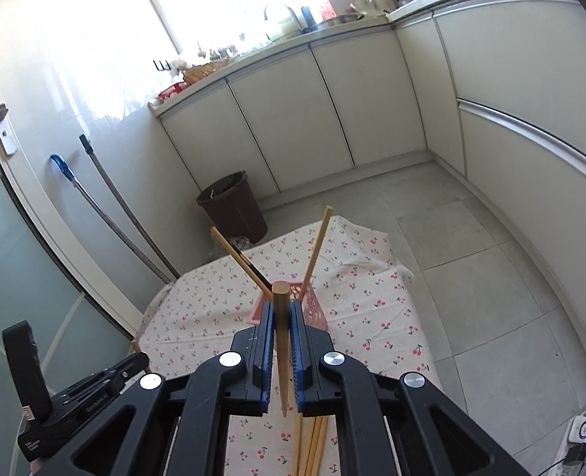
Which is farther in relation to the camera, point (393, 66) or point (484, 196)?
point (393, 66)

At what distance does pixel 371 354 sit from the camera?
328mm

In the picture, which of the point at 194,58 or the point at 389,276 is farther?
the point at 194,58

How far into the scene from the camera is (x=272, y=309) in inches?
4.51

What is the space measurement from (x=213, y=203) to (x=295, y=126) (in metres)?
0.518

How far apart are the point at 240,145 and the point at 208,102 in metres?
0.271

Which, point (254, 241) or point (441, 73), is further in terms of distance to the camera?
point (254, 241)

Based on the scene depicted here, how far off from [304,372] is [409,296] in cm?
37.3

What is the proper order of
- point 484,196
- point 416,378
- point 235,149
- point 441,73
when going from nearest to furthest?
point 416,378, point 441,73, point 484,196, point 235,149

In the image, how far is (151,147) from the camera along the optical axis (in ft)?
3.270

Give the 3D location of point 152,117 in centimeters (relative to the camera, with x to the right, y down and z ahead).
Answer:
(-68.6, -60.7, 103.5)

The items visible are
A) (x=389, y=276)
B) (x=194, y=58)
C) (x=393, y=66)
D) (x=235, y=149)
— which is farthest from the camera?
(x=194, y=58)

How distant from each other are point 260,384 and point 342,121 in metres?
1.209

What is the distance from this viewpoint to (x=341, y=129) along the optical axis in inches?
44.08

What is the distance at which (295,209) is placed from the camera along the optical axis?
1.326 meters

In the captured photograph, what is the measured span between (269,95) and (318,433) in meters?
1.190

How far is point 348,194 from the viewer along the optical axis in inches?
48.98

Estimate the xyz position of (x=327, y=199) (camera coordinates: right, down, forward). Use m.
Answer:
(0.174, -0.191, 1.274)

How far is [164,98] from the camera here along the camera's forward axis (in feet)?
3.543

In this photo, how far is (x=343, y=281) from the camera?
457 mm

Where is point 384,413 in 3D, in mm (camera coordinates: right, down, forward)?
(29, 54, 62)

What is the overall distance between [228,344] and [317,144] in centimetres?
100.6

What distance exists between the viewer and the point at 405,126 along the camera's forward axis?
3.554 ft
